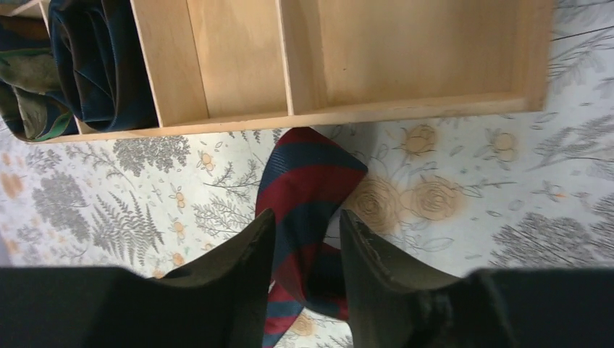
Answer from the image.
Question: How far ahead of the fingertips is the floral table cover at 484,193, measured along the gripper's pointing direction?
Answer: approximately 2.9 cm

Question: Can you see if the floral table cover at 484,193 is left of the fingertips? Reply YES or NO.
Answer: NO

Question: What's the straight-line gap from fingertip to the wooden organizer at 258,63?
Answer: approximately 13.0 cm

